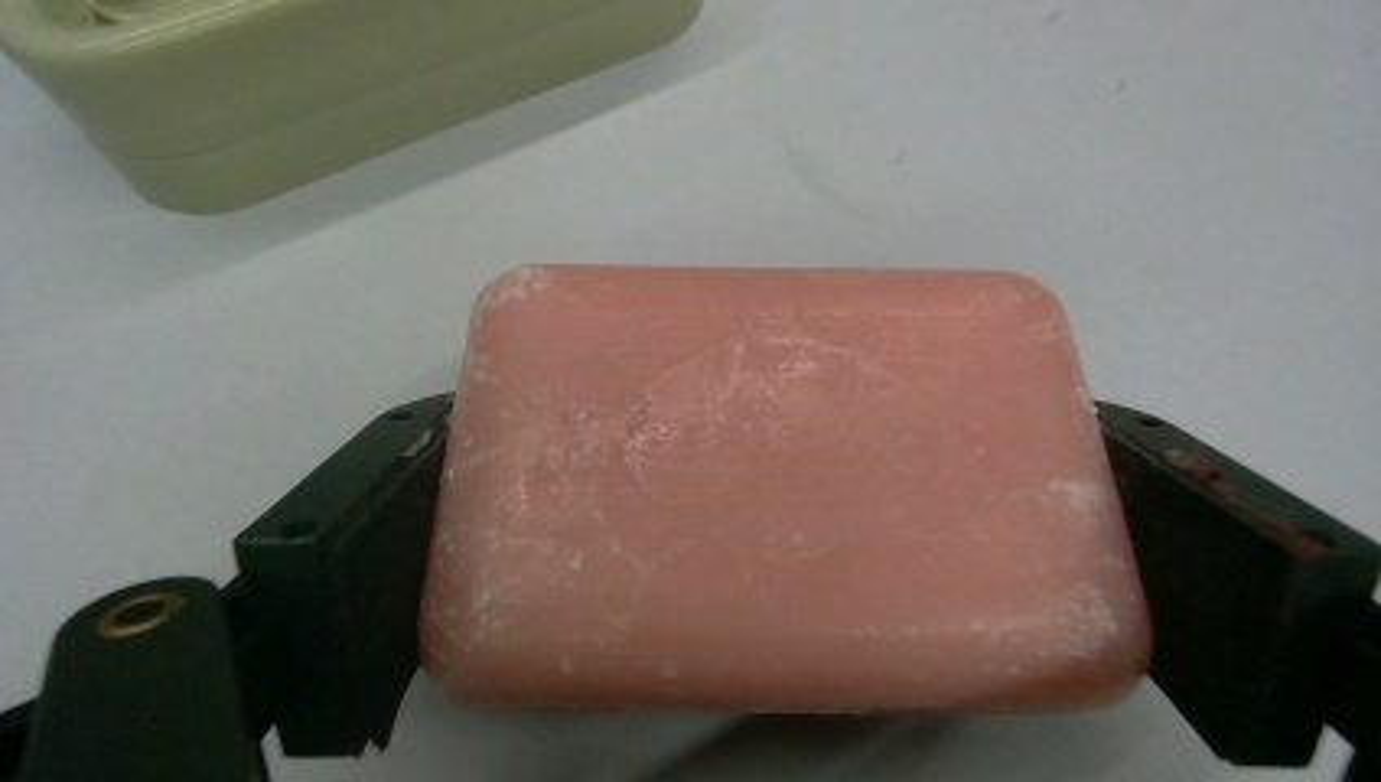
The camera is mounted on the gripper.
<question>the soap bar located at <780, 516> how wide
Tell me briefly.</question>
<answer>4.5 cm, roughly.</answer>
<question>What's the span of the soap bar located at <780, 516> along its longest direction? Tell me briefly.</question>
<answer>Best guess, 6.7 cm.</answer>
